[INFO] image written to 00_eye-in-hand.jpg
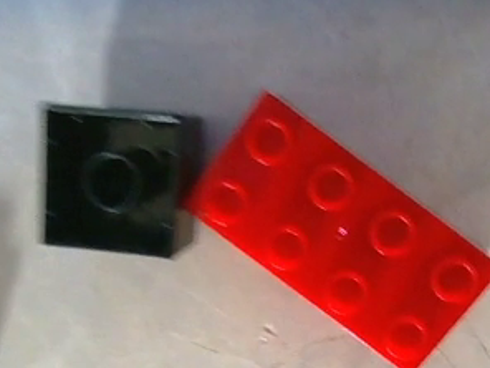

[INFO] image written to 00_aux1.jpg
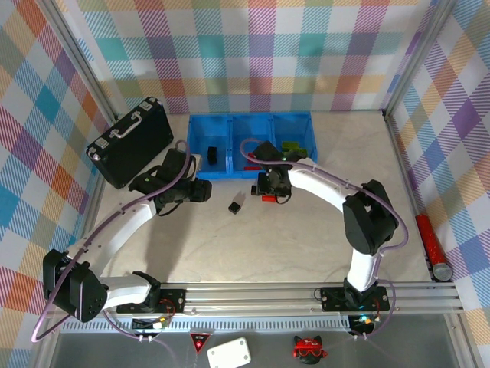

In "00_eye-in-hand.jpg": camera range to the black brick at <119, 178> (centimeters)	14.4
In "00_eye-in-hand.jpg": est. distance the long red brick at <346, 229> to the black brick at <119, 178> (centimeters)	5.1
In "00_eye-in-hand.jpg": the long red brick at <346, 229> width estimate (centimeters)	3.0
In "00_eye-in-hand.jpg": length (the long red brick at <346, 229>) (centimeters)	6.2
